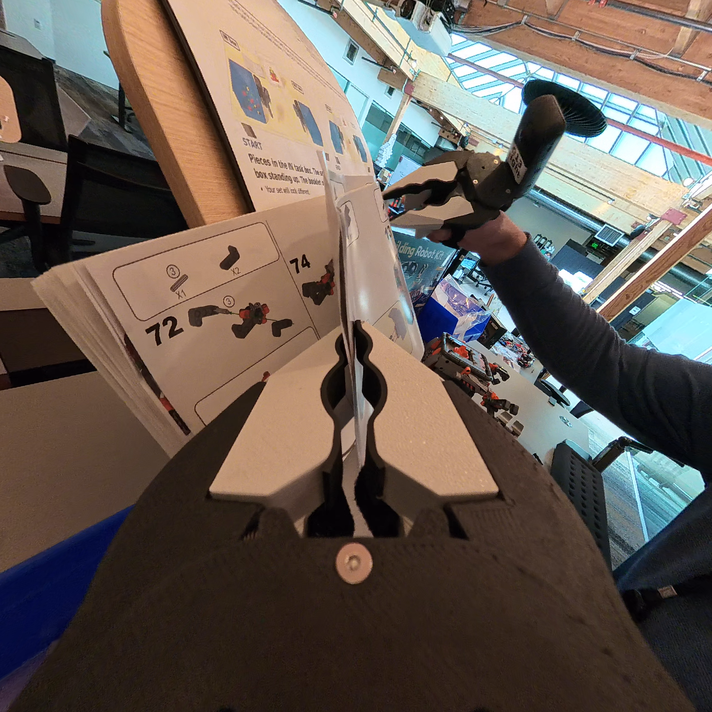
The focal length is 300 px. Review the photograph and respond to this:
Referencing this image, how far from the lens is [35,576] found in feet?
0.459

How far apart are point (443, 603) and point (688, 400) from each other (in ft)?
1.711

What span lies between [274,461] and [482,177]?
1.330 feet

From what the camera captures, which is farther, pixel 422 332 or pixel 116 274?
pixel 422 332

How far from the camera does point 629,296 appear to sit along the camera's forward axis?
3.337m

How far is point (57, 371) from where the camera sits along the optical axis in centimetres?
31.1

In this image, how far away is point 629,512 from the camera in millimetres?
2641

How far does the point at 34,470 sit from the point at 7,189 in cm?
162.7

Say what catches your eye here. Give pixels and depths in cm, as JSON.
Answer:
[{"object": "dark blue sleeve", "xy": [601, 366], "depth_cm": 43.2}, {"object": "thick printed building-instruction booklet", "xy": [200, 308], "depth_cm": 11.2}, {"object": "rounded light-wood board", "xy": [161, 108], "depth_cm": 10.9}, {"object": "large printed instruction sheet", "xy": [277, 127], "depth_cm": 17.3}]

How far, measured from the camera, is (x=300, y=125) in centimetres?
20.2

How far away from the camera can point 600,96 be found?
446.3cm

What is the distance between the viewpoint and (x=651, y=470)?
3.520 metres

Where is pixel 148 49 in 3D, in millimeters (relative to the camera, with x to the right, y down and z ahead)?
(-75, -110, 107)

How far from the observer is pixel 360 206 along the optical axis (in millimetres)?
166

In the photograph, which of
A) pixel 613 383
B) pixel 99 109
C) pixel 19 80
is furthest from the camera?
pixel 99 109

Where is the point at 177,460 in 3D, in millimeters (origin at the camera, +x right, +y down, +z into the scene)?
(-42, 25, 70)

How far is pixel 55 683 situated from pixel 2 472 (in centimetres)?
30.3

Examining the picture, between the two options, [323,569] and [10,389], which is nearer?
[323,569]
